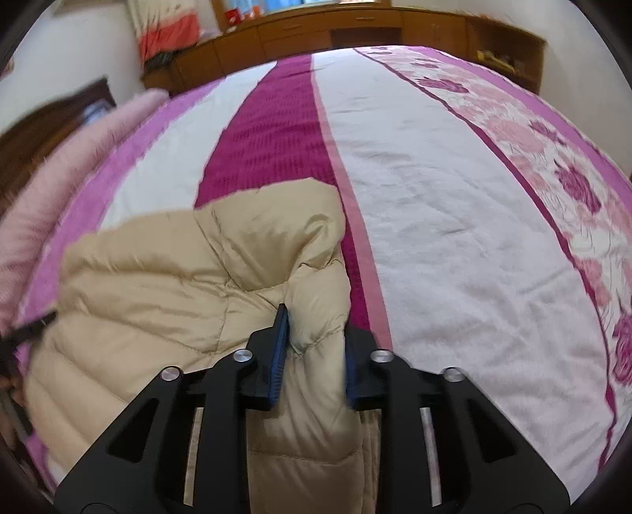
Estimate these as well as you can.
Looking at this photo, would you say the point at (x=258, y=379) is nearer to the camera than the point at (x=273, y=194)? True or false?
true
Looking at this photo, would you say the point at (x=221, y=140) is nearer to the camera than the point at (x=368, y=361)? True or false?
false
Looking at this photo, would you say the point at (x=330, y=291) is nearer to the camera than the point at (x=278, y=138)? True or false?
true
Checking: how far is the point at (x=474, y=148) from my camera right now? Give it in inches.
approximately 8.9 inches
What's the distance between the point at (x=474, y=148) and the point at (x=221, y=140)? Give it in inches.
approximately 15.7 inches
